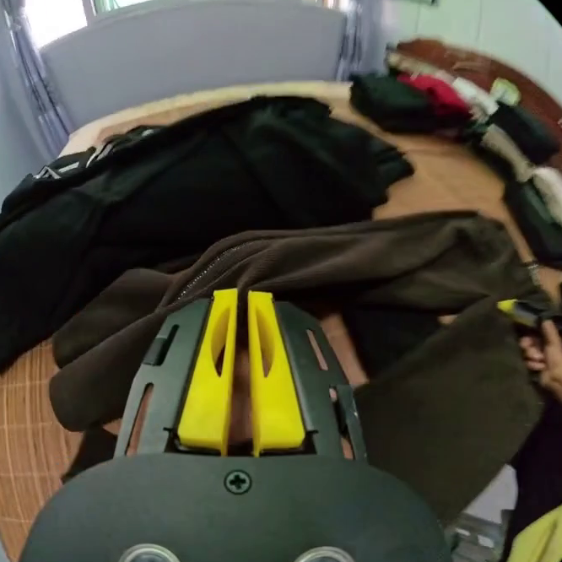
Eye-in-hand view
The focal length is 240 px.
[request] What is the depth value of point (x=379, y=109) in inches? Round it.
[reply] 32 inches.
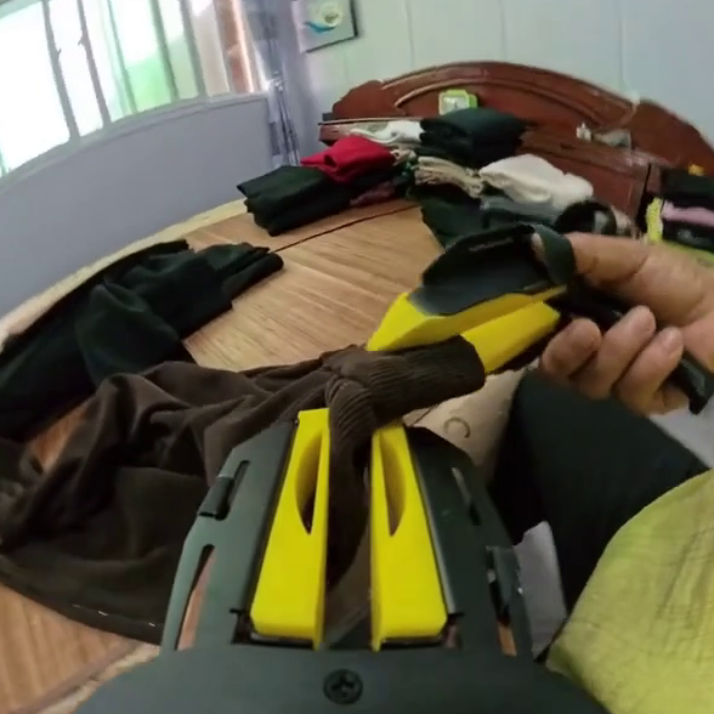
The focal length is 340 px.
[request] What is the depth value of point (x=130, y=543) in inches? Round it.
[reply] 13 inches.
